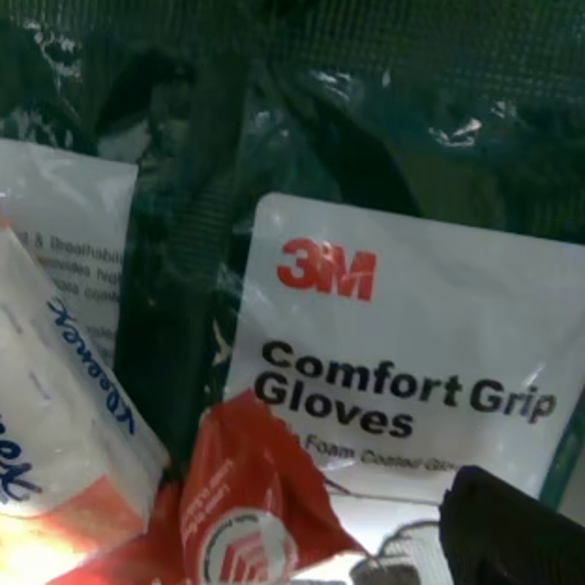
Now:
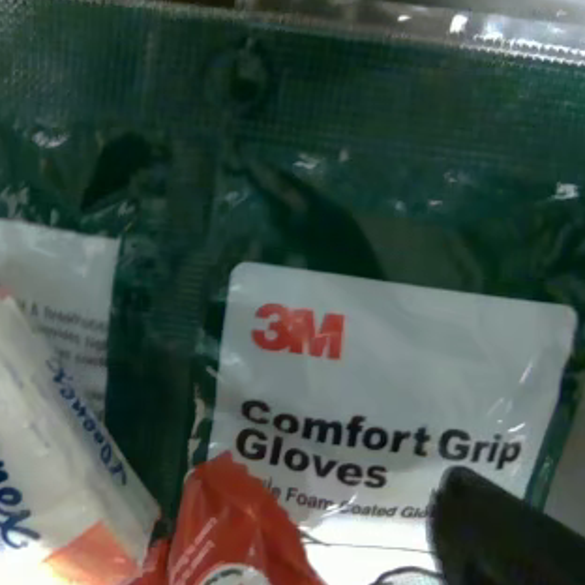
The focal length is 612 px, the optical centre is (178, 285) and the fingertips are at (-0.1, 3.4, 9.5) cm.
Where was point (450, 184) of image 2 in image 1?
[499, 116]
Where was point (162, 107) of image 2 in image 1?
[189, 20]
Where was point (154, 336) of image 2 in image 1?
[172, 270]
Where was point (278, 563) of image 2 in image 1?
[296, 510]
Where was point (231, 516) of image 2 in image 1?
[248, 460]
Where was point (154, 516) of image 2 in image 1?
[163, 464]
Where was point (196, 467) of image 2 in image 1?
[212, 408]
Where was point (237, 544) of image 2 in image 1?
[253, 489]
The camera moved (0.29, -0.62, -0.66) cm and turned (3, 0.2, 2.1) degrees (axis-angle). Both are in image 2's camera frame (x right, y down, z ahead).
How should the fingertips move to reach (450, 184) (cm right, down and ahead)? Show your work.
Match in image 1: (499, 116)
Lens distortion: small
With the camera's turn undone = (499, 116) rotated by (-3, -0.2, -2.1) degrees = (486, 139)
Shift in y = 139 − 184 = -45 px
Pixels from centre = 139 − 285 = -146 px
Depth = (focal length × move down − pixels from centre × move ahead) ÷ shift = (612 × (-0.62) − (-146) × (-0.66)) ÷ (-45) = (-379.44 − 96.36) ÷ (-45) = -475.8 ÷ (-45) = 10.6 cm
Right of the camera = (x − centre x) × depth ÷ focal length = (450 − 178) × 10.6 ÷ 612 = 4.7 cm
Down from the camera = (y − centre y) × depth ÷ focal length = (184 − 285) × 10.6 ÷ 612 = -1.7 cm
Offset = (right, down, depth) − fingertips = (4.7, -1.7, 10.6) − (-0.1, 3.4, 9.5) = (4.8, -5.1, 1.1) cm
Is that point where the fingertips would close? no
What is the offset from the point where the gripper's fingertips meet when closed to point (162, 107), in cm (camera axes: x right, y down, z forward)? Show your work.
Match in image 1: (189, 20)
Lens distortion: small
With the camera's turn undone = (189, 20) rotated by (-3, -0.2, -2.1) degrees = (178, 57)
Shift in y = 57 − 107 = -50 px
Pixels from centre = 57 − 285 = -228 px
Depth = (focal length × move down − pixels from centre × move ahead) ÷ shift = (612 × (-0.62) − (-228) × (-0.66)) ÷ (-50) = (-379.44 − 150.48) ÷ (-50) = -529.92 ÷ (-50) = 10.6 cm
Right of the camera = (x − centre x) × depth ÷ focal length = (162 − 178) × 10.6 ÷ 612 = -0.3 cm
Down from the camera = (y − centre y) × depth ÷ focal length = (107 − 285) × 10.6 ÷ 612 = -3.1 cm
Offset = (right, down, depth) − fingertips = (-0.3, -3.1, 10.6) − (-0.1, 3.4, 9.5) = (-0.2, -6.5, 1.1) cm
Is that point where the fingertips would close? no
